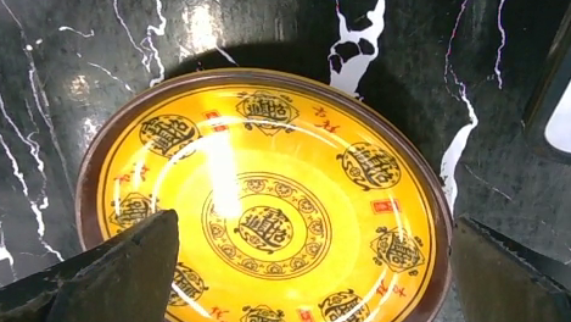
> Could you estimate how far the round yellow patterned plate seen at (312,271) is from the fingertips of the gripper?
57 mm.
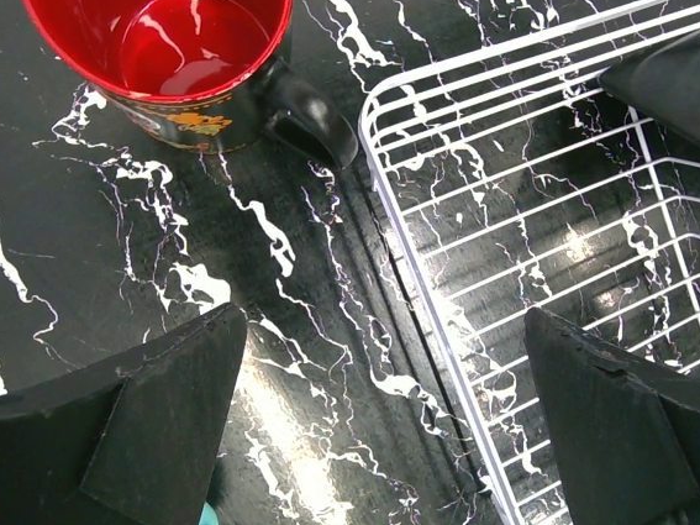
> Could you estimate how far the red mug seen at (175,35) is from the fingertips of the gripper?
240 mm.
